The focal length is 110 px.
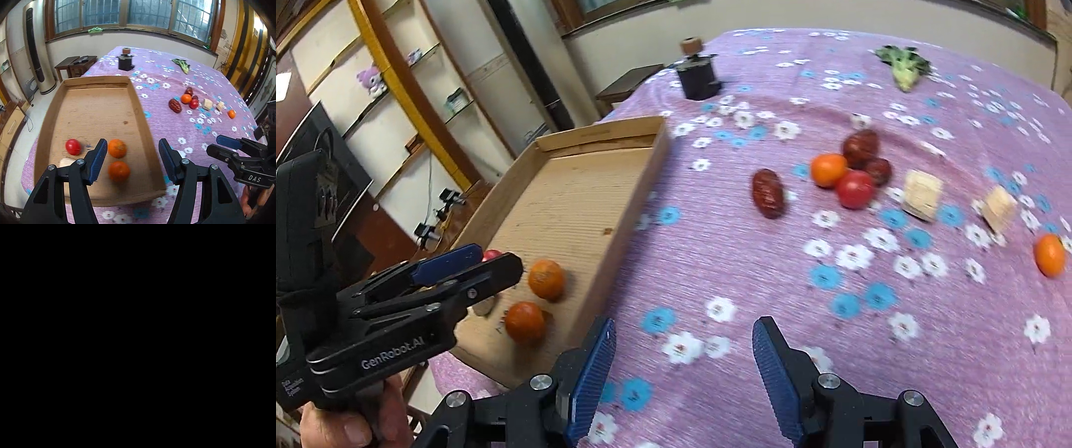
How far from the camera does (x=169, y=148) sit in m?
0.094

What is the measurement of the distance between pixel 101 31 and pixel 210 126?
148.2 centimetres

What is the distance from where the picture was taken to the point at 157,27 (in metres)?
1.054

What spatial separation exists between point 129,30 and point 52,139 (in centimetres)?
140.0

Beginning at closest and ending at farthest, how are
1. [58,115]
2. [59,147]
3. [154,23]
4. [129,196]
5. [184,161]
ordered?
1. [184,161]
2. [129,196]
3. [59,147]
4. [58,115]
5. [154,23]

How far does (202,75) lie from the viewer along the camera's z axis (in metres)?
0.494

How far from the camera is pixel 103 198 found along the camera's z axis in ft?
0.407

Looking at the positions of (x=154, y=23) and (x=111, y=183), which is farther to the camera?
(x=154, y=23)

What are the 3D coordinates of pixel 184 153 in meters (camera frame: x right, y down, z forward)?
(0.110, 0.086, 0.195)

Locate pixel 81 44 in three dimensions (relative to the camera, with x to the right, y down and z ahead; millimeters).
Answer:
(-754, -1000, 1192)

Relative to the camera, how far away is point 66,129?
19.7cm

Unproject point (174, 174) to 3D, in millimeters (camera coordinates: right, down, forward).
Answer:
(31, 46, 65)

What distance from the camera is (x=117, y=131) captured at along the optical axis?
0.217 m

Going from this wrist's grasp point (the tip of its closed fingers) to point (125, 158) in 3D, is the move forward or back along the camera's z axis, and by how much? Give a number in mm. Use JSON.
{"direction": "forward", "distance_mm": 49}

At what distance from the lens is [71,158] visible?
0.158 m

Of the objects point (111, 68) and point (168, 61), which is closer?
point (111, 68)

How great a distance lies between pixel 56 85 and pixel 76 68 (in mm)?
822

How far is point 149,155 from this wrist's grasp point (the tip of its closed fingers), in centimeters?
7.3

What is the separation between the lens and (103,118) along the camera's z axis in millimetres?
232

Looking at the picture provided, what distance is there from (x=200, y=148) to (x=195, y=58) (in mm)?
1463

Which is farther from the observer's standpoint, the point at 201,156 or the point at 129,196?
the point at 201,156

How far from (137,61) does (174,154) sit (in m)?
0.509

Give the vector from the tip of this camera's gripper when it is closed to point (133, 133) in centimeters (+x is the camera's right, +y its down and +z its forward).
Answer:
(0.2, 0.7, 9.0)

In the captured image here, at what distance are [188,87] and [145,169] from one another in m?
0.305

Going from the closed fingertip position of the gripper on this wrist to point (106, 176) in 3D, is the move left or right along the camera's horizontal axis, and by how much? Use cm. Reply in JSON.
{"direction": "left", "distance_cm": 4.4}

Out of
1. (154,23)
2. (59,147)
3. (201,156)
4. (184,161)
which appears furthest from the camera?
(154,23)

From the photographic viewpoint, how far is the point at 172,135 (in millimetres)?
225
